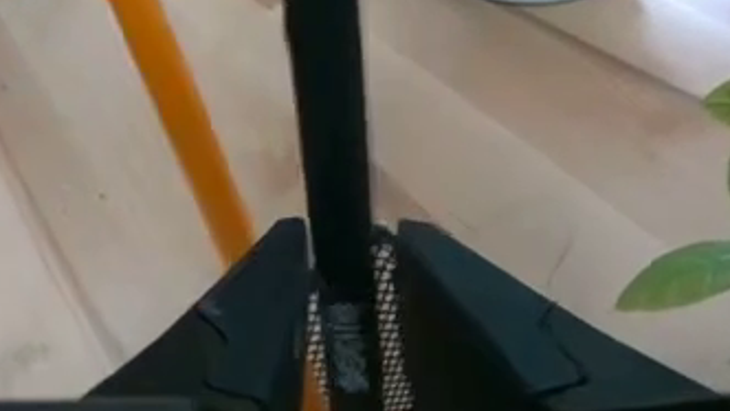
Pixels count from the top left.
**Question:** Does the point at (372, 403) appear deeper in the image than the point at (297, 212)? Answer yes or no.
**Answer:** no

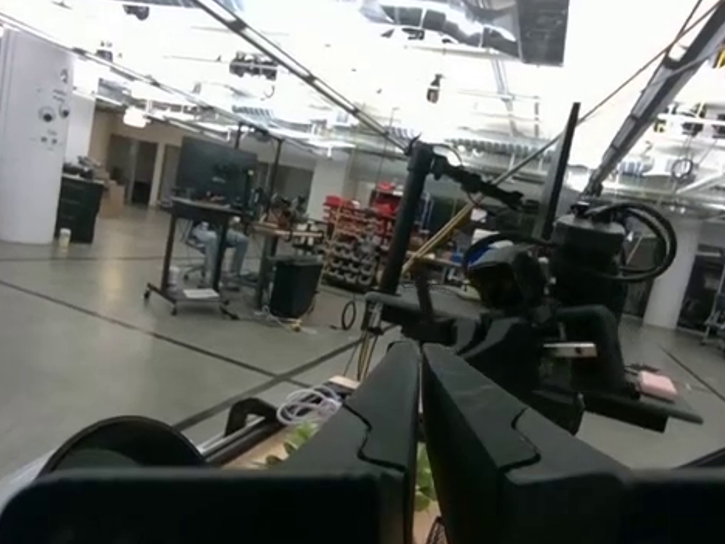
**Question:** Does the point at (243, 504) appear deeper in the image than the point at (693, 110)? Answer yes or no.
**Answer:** no

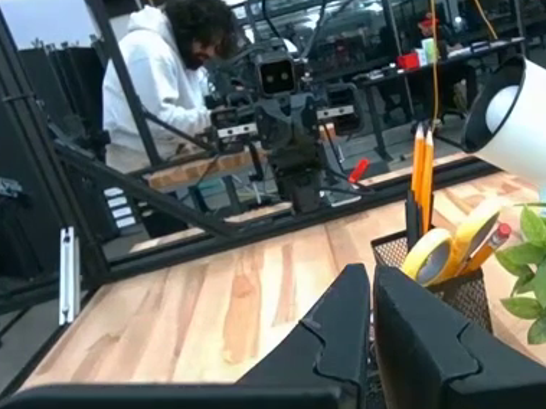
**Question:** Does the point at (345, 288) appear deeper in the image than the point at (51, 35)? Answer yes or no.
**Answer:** no

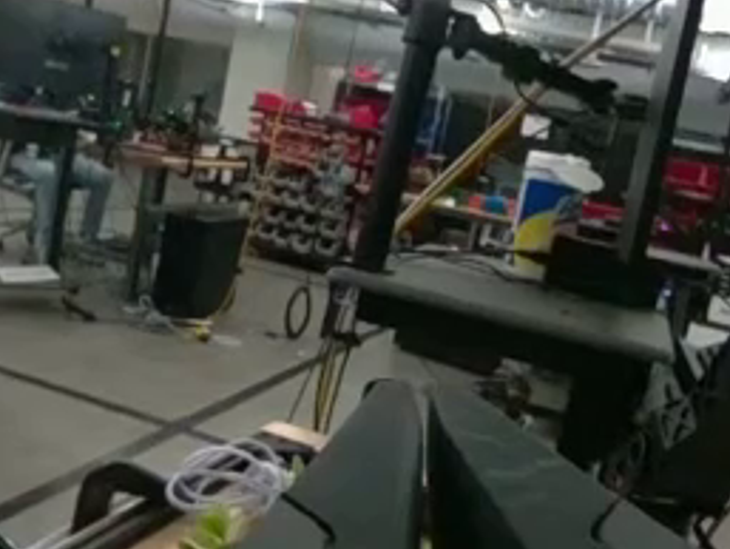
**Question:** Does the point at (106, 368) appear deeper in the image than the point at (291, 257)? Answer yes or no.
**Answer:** no

